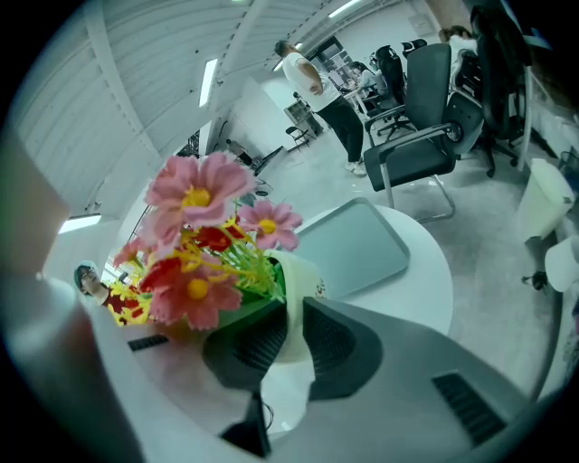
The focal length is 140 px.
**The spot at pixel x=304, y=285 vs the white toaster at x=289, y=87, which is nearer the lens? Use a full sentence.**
I'd need a view that shows the white toaster, and this one doesn't.

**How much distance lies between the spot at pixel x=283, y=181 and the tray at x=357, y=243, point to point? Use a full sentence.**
The actual distance between the spot at pixel x=283, y=181 and the tray at x=357, y=243 is close to 293.3 centimeters.

